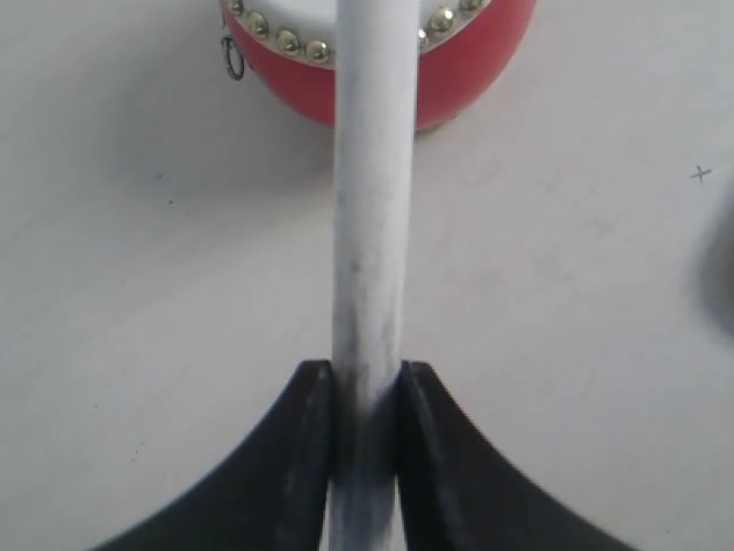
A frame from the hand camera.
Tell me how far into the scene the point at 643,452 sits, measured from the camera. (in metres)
0.274
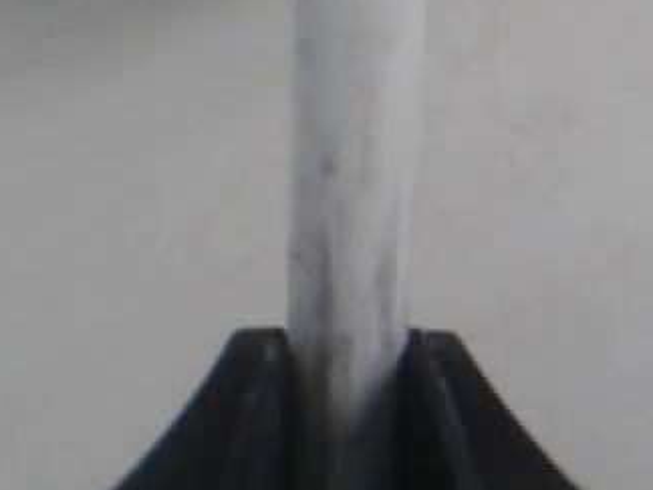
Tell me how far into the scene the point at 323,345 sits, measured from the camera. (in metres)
0.104
